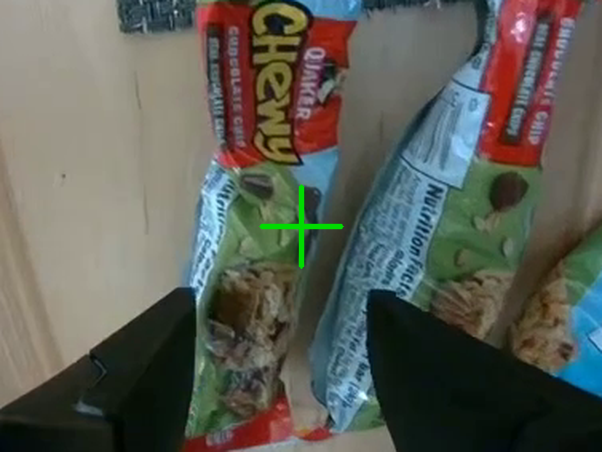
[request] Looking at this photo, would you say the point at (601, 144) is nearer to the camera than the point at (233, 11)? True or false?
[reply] false
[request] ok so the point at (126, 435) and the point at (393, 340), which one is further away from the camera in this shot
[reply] the point at (393, 340)
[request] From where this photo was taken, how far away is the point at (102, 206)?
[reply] about 12.6 centimetres
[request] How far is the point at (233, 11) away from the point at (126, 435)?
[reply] about 7.0 centimetres
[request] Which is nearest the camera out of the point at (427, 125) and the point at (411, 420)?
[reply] the point at (411, 420)
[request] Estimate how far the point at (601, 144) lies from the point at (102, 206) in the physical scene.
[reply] about 12.5 centimetres
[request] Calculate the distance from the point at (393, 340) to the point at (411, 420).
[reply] about 1.3 centimetres
